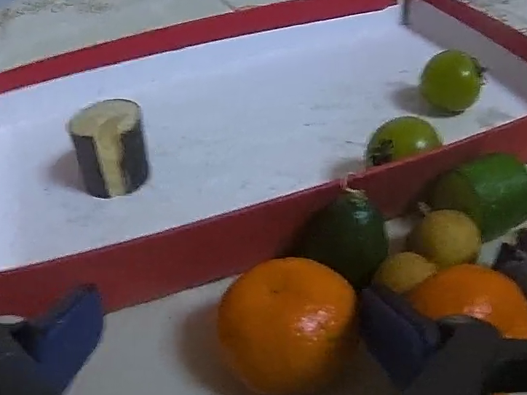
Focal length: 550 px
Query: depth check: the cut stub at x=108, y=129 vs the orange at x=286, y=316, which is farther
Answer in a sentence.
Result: Looking at the cut stub at x=108, y=129 and the orange at x=286, y=316, the one further back is the cut stub.
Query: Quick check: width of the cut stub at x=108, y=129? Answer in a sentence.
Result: To grasp the cut stub at x=108, y=129, the gripper must open about 3.2 cm.
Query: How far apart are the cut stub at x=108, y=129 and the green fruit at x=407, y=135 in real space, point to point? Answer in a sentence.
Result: The 3D distance between the cut stub at x=108, y=129 and the green fruit at x=407, y=135 comes to 12.9 cm.
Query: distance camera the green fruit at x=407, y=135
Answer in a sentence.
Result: The green fruit at x=407, y=135 sits 21.9 cm from the camera.
